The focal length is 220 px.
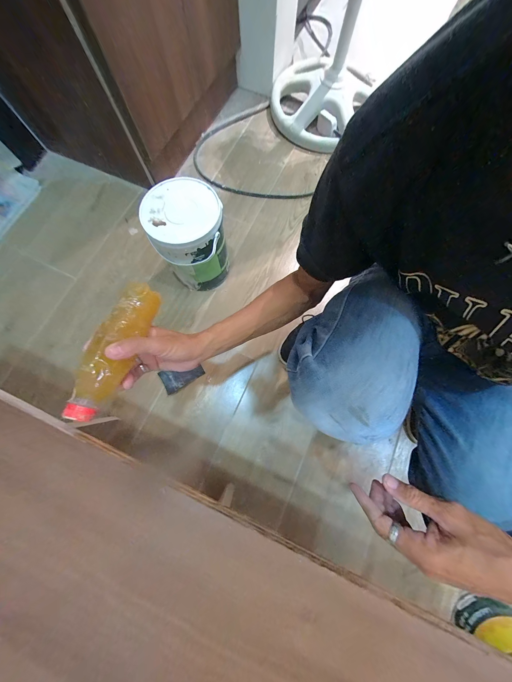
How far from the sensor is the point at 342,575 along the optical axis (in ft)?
0.730

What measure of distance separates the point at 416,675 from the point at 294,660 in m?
0.111

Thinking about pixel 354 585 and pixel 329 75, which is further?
pixel 329 75

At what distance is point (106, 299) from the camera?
0.680 meters

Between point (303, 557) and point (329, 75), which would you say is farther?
point (329, 75)

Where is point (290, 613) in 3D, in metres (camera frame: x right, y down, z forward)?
(0.033, 0.261, 0.213)

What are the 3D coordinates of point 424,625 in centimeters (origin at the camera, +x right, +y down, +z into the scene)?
(16.1, 27.2, 21.3)

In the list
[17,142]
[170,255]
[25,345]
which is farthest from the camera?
[17,142]

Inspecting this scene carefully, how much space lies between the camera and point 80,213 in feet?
2.633

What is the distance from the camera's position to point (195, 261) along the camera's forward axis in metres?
0.515

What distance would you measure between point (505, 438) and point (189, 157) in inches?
42.53

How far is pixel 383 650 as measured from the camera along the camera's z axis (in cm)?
20.9

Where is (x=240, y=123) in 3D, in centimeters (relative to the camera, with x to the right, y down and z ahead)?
(-5.9, -83.9, 85.8)

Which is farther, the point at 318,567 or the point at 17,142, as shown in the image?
the point at 17,142

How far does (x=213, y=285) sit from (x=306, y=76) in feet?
3.229

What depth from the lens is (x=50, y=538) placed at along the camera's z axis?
0.756 feet

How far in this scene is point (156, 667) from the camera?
0.669 feet

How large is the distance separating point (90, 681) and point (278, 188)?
40.98 inches

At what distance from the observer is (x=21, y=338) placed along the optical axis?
0.649 m

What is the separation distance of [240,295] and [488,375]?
545mm

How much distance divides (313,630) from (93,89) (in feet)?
2.984

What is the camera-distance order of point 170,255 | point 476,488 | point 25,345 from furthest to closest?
point 25,345 > point 170,255 > point 476,488

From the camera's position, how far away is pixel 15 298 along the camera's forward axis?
0.739 meters
